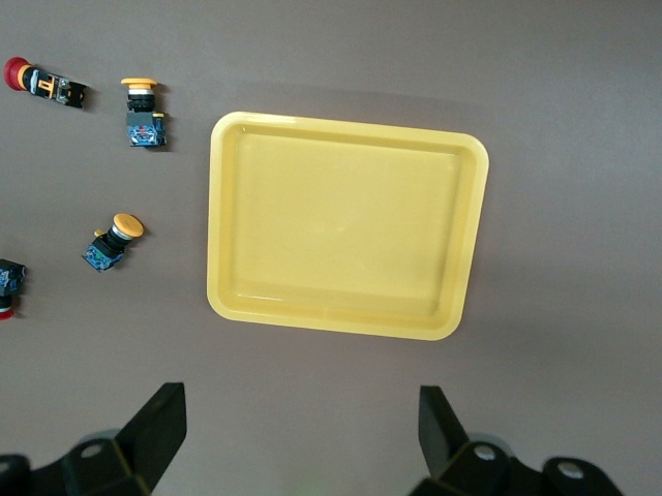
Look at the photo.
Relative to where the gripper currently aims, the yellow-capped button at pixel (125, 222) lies 25cm to the left and 5cm up.
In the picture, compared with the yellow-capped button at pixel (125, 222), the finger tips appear lower.
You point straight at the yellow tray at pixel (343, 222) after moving 3cm to the right and 5cm up.
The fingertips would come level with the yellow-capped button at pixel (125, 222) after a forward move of 36cm.
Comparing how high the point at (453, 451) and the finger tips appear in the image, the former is lower.
